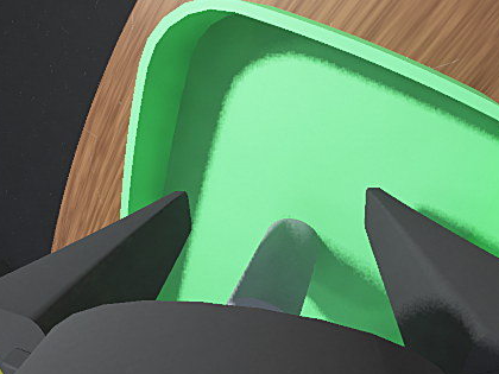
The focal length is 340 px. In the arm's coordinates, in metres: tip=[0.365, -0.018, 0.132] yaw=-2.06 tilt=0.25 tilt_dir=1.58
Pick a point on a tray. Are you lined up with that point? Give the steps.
Tray: pixel (315, 151)
Where the gripper would land: (300, 167)
Error right in the picture ≈ 0.008 m
Error up in the picture ≈ 0.010 m
Picture right, in the arm's axes = (cos(yaw), sin(yaw)) = (cos(-2.06), sin(-2.06)) = (-0.470, -0.883)
Picture up, in the arm's axes = (-sin(yaw), cos(yaw)) = (0.883, -0.470)
Move = error right · picture right + error up · picture up = 0.008 · (-0.470, -0.883) + 0.010 · (0.883, -0.470) = (0.005, -0.012) m
New position = tip + move = (0.365, -0.018) + (0.005, -0.012) = (0.370, -0.030) m
Distance to move = √(0.005² + (-0.012)²) = 0.013 m
Lined up (within 0.02 m)? 0.013 < 0.02, so yes
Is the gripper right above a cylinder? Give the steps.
Cylinder: pixel (279, 268)
Where the gripper would land: (300, 167)
Error right in the picture ≈ 0.000 m
Error up in the picture ≈ -0.033 m
Picture right, in the arm's axes = (cos(yaw), sin(yaw)) = (cos(-2.06), sin(-2.06)) = (-0.470, -0.883)
Picture up, in the arm's axes = (-sin(yaw), cos(yaw)) = (0.883, -0.470)
Move = error right · picture right + error up · picture up = 0.000 · (-0.470, -0.883) + (-0.033) · (0.883, -0.470) = (-0.029, 0.016) m
New position = tip + move = (0.365, -0.018) + (-0.029, 0.016) = (0.336, -0.002) m
Distance to move = √((-0.029)² + 0.016²) = 0.033 m
Lined up (within 0.02 m)? 0.033 ≥ 0.02, so no
